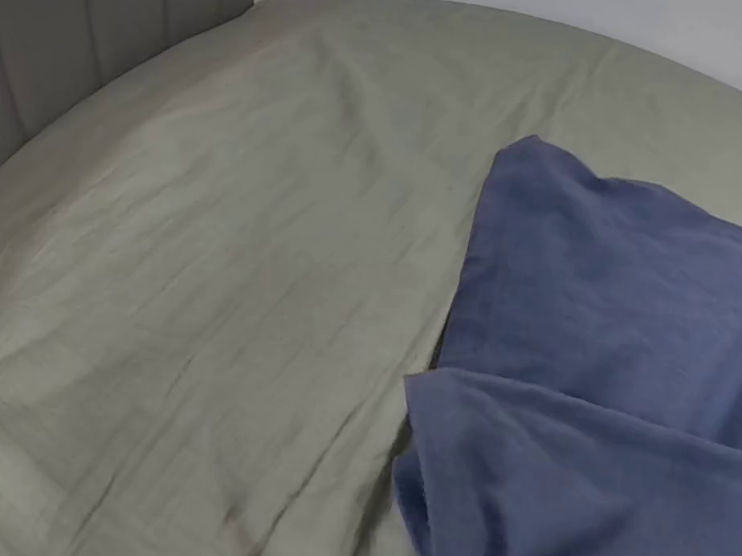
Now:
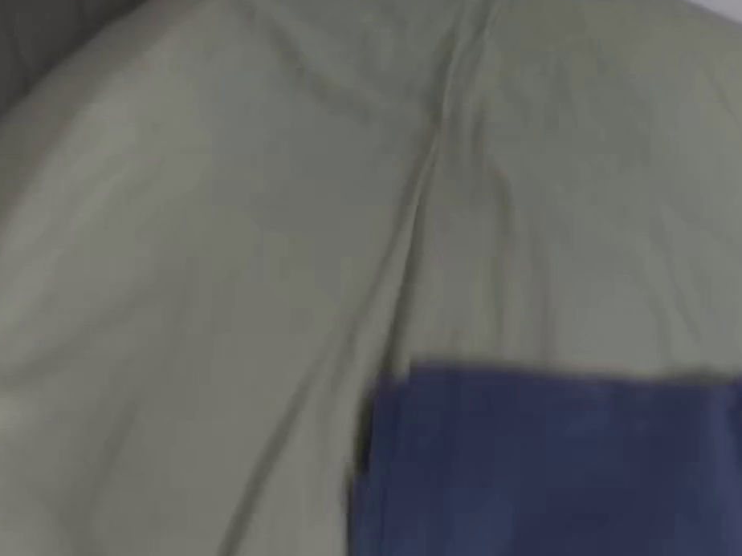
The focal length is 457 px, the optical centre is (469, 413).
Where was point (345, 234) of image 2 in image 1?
[369, 322]
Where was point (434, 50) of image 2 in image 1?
[500, 123]
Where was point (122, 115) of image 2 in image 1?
[174, 139]
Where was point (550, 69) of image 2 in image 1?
[617, 160]
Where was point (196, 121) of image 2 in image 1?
[243, 161]
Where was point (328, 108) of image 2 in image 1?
[378, 172]
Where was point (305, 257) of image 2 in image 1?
[321, 341]
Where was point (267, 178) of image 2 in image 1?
[300, 241]
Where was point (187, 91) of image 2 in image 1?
[242, 127]
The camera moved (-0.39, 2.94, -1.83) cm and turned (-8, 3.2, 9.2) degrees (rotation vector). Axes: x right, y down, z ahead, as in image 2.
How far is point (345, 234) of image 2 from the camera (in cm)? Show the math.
Match in image 1: (369, 322)
Lens distortion: too large to triangulate
Estimated depth ≈ 22.0 cm
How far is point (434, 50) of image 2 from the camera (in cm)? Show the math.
Match in image 1: (500, 123)
Lens distortion: too large to triangulate
Estimated depth ≈ 32.3 cm
